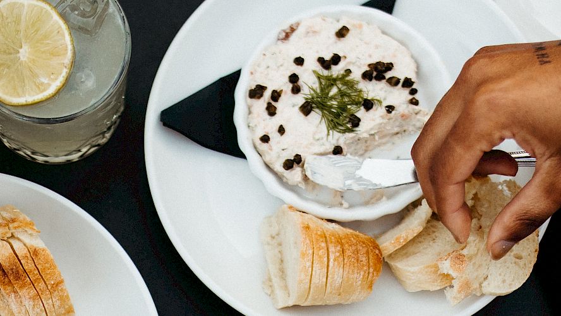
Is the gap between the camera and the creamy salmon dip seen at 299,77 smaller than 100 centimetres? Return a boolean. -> True
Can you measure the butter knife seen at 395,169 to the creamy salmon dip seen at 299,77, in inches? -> 3.2
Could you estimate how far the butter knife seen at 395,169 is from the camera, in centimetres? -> 51.7
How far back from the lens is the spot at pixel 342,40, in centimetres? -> 54.9
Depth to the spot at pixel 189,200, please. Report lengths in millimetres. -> 546
